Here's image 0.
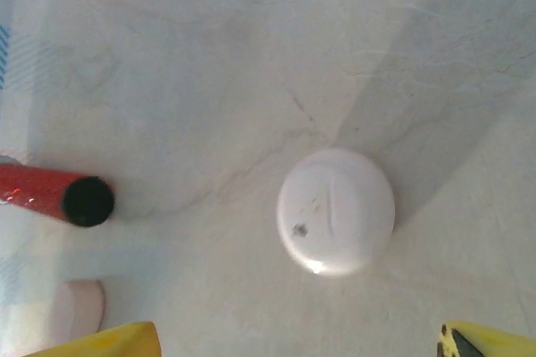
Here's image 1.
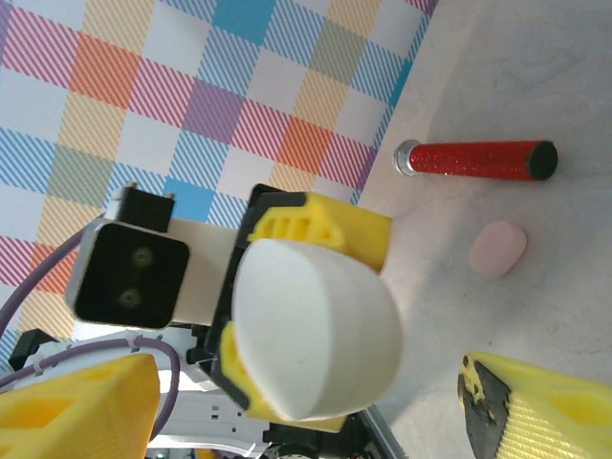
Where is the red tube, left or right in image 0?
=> Left.
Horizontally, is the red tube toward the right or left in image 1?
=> Right.
